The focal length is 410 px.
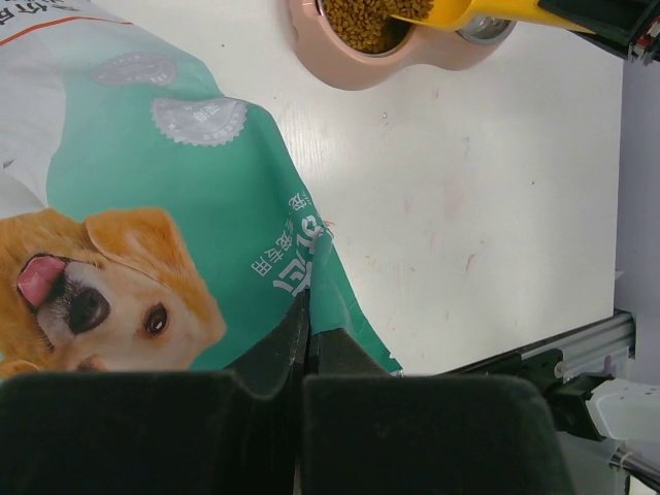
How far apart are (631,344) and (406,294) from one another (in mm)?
549

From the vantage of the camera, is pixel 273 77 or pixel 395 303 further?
pixel 395 303

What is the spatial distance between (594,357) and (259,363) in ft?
2.744

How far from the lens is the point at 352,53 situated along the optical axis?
408mm

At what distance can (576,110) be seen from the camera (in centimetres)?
63.3

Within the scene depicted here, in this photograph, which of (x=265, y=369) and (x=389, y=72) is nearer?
(x=265, y=369)

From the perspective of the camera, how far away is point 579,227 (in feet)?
2.203

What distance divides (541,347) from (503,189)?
0.281 meters

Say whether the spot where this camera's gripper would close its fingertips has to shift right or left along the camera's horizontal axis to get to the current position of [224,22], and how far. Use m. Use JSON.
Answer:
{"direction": "left", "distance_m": 0.102}

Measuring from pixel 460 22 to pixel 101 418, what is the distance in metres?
0.449

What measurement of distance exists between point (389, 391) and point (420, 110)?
1.726ft

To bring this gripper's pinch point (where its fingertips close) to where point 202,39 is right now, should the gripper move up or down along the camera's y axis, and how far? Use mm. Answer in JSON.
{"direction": "up", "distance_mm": 229}

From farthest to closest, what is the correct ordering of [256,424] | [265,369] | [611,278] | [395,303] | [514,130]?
1. [611,278]
2. [514,130]
3. [395,303]
4. [265,369]
5. [256,424]

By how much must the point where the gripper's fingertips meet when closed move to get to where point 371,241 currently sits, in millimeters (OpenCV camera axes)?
(55, -32, 357)

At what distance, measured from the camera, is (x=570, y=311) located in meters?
0.692

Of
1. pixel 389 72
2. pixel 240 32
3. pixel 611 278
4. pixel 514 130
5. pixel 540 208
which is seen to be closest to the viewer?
pixel 240 32

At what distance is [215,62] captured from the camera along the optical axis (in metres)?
0.404

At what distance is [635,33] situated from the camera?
297mm

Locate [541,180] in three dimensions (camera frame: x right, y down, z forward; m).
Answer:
(0.323, -0.110, 0.619)

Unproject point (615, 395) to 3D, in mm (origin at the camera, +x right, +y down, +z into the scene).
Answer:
(339, 172, 479)

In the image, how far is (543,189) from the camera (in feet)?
2.047

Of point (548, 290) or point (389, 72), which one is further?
point (548, 290)

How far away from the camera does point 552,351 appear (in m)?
0.673

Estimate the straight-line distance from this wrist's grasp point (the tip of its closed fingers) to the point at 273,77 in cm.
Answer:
35.2

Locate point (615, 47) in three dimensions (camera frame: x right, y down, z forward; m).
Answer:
(0.235, -0.170, 0.332)

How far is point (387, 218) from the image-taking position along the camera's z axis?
511 mm

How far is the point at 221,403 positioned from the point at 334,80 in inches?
18.07
